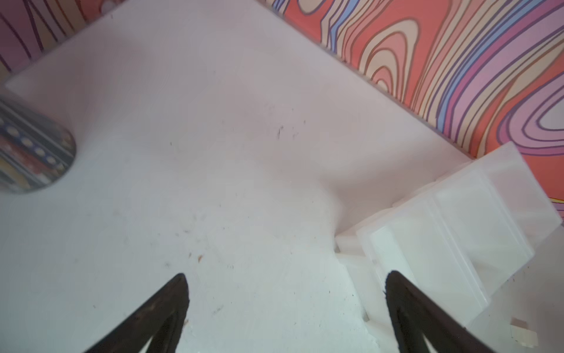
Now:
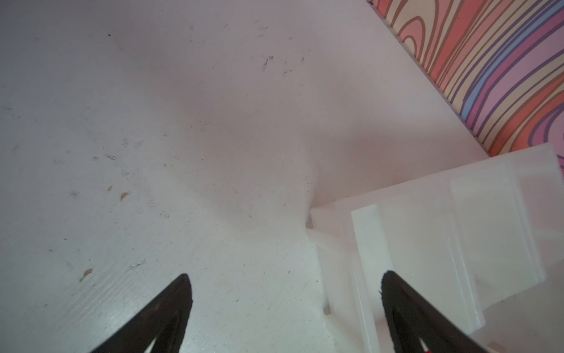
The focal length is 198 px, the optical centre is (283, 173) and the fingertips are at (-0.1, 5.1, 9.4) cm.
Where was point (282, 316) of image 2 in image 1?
[331, 329]
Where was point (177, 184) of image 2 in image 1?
[234, 241]
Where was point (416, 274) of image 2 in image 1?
[428, 271]
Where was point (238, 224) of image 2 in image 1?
[284, 261]
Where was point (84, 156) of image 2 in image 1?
[169, 235]
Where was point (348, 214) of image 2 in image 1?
[368, 237]
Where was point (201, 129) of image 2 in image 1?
[243, 195]
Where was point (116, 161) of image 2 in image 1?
[190, 234]
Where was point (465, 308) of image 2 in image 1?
[472, 291]
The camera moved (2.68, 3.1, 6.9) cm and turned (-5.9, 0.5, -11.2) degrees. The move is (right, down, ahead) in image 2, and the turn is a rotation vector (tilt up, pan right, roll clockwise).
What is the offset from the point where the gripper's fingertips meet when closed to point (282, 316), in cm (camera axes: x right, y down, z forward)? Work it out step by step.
Same point in image 1: (331, 329)
Lens distortion: small, but non-square pixels can throw off triangulation
Depth by eye ≈ 21.0 cm
Right of the camera ≈ -0.1 cm
Down from the camera ≈ 14.2 cm
From the fingertips = (right, down, depth) - fingertips = (-0.1, 14.2, 21.0) - (-0.1, 5.1, 9.4) = (0.0, 9.1, 11.6) cm
Would the fingertips close on that exact spot? no
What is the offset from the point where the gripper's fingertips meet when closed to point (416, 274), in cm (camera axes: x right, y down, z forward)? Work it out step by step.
Same point in image 1: (428, 271)
Lens distortion: small, but non-square pixels can throw off triangulation
Depth by eye ≈ 22.8 cm
Right of the camera ≈ 15.4 cm
Down from the camera ≈ 10.9 cm
From the fingertips = (right, down, depth) - fingertips = (15.4, 10.9, 22.8) - (-0.1, 5.1, 9.4) = (15.5, 5.8, 13.4) cm
Would the fingertips close on that exact spot? no
